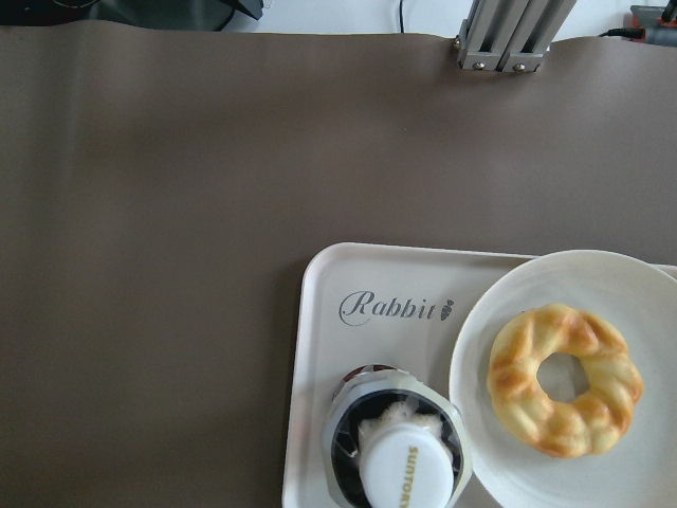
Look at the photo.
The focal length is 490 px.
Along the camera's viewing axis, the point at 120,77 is 0.423 meters out.
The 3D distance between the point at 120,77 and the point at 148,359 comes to 0.242 meters.
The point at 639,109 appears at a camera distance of 0.397 meters.
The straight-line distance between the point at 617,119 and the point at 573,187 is 0.070 meters.
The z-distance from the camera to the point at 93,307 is 0.390 meters.
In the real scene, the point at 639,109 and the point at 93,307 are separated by 0.468 meters, point to point.
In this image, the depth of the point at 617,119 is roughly 0.396 meters.
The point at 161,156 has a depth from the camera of 0.410 meters.
